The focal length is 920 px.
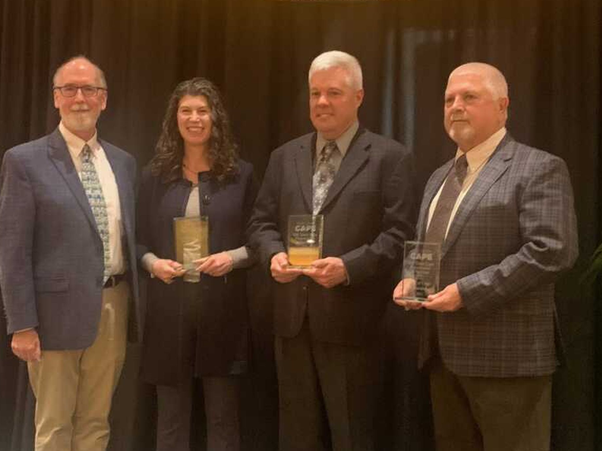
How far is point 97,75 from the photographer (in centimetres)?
298

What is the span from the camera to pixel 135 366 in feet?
11.9

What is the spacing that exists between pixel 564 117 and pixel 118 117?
1.67m

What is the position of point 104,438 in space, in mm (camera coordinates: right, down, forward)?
(-659, 715, 3041)

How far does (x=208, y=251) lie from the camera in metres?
2.95

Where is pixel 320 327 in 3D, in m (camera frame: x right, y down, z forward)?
(0.06, 0.31, 2.76)

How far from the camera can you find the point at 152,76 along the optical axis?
3610mm

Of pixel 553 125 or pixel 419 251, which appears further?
pixel 553 125

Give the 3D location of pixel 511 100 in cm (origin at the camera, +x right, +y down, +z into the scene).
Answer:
(73, -43, 329)

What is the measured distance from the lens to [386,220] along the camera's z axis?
9.21ft

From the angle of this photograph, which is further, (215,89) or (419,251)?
(215,89)

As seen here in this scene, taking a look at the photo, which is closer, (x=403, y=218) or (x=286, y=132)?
(x=403, y=218)

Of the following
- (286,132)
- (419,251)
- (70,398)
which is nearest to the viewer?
(419,251)

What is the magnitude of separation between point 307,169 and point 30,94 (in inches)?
57.9

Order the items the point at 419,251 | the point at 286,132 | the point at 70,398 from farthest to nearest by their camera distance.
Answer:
1. the point at 286,132
2. the point at 70,398
3. the point at 419,251

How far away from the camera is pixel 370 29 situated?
340cm

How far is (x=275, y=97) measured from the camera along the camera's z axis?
138 inches

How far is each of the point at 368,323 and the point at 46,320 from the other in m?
1.01

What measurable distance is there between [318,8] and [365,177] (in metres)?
0.92

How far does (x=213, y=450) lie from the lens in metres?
2.98

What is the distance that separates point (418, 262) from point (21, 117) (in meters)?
1.99

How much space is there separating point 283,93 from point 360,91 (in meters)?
0.71

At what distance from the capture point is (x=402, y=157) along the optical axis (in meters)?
2.83
